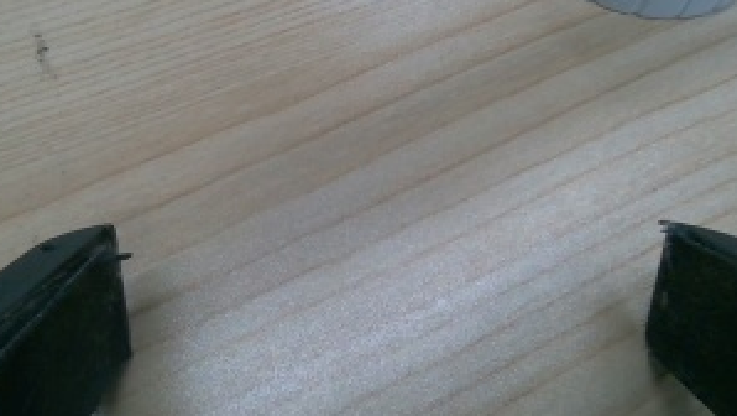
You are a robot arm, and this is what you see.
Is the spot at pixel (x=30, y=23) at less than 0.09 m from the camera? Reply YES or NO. NO
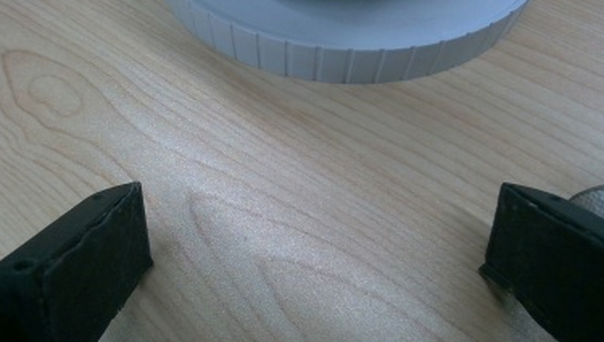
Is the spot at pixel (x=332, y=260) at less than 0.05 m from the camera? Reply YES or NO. NO
